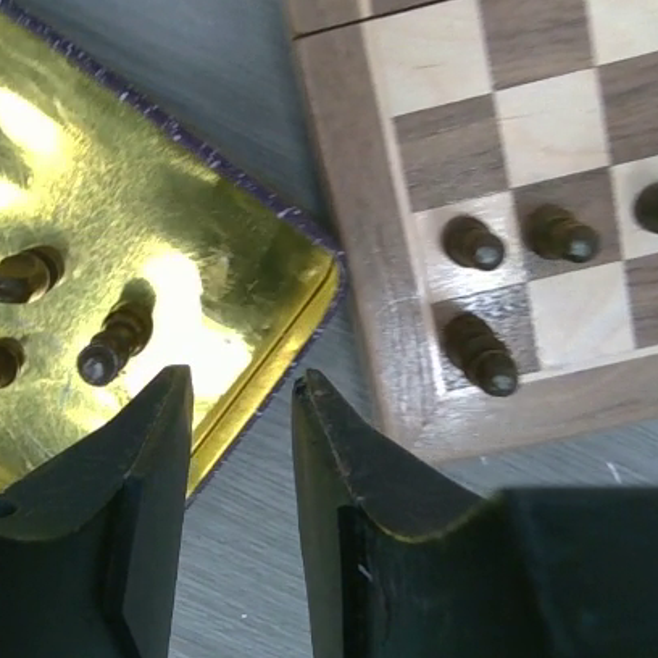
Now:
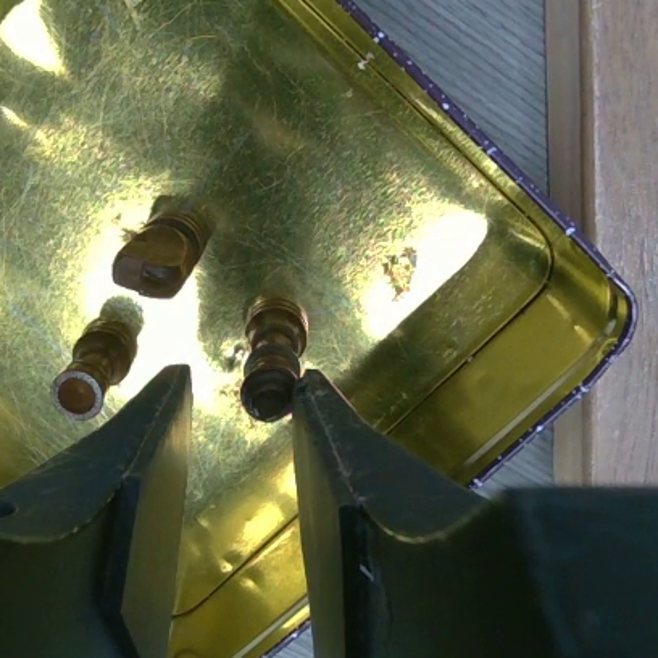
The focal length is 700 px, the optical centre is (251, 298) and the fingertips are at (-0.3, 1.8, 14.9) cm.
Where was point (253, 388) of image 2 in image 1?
[83, 362]
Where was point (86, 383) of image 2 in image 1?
out of view
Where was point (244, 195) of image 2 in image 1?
[88, 226]
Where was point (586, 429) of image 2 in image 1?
[369, 375]
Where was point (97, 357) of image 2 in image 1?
out of view
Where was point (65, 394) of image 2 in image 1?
out of view
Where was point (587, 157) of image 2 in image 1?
[322, 164]
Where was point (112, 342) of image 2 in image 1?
[0, 351]
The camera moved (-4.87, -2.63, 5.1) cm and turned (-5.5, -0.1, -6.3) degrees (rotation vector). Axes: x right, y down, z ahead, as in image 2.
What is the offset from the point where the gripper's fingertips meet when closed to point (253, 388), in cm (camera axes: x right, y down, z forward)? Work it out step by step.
Match in image 1: (83, 362)
Lens distortion: small
Without the rotation = (83, 362) rotated by (5.5, 0.1, 6.3) degrees = (82, 276)
Parallax in x = 82 - 253 = -171 px
Pixels from centre = 82 - 251 = -169 px
Depth = (focal length * move right - pixels from centre * move ahead) / parallax = (700 * (-4.87) - (-169) * 5.1) / (-171) = (-3409 - (-861.9)) / (-171) = -2547.1 / (-171) = 14.9 cm
Right of the camera = (x - centre x) * depth / focal length = (253 - 251) * 14.9 / 700 = 0.0 cm
Down from the camera = (y - centre y) * depth / focal length = (388 - 298) * 14.9 / 700 = 1.9 cm
Offset = (right, down, depth) - fingertips = (0.0, 1.9, 14.9) - (-0.3, 1.8, 14.9) = (0.3, 0.1, 0.0) cm
Between the fingers? yes
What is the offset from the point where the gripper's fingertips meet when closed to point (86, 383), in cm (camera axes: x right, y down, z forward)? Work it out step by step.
Match in image 1: out of view, so can't triangulate
Depth by eye ≈ 16.9 cm
Right of the camera = (x - centre x) * depth / focal length = (86 - 251) * 16.9 / 700 = -4.0 cm
Down from the camera = (y - centre y) * depth / focal length = (383 - 298) * 16.9 / 700 = 2.1 cm
Offset = (right, down, depth) - fingertips = (-4.0, 2.1, 16.9) - (-0.3, 1.8, 14.9) = (-3.7, 0.3, 2.0) cm
Between the fingers? maybe
